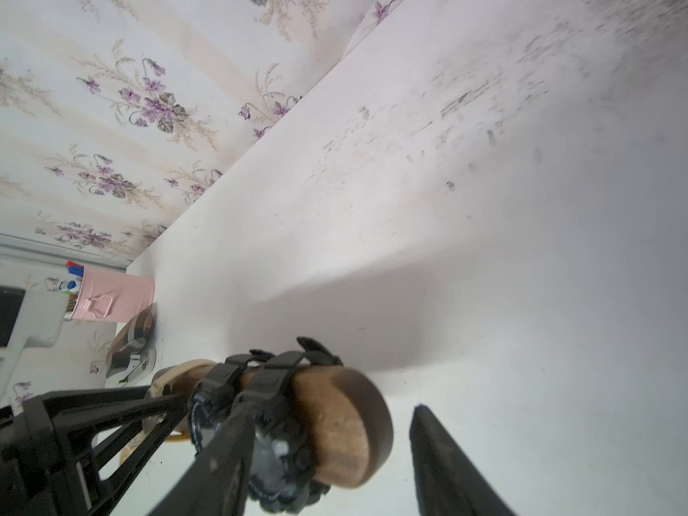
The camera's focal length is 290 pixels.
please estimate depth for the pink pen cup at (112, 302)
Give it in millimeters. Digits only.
502
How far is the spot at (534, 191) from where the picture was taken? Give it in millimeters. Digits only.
187
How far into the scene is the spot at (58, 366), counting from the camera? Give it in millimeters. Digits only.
618
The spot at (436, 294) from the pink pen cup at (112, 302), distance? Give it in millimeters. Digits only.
572
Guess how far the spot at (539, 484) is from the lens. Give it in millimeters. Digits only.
156
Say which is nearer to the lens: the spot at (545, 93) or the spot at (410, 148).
spot at (545, 93)
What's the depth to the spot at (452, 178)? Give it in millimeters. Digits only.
223
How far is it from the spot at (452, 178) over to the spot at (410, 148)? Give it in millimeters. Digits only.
50
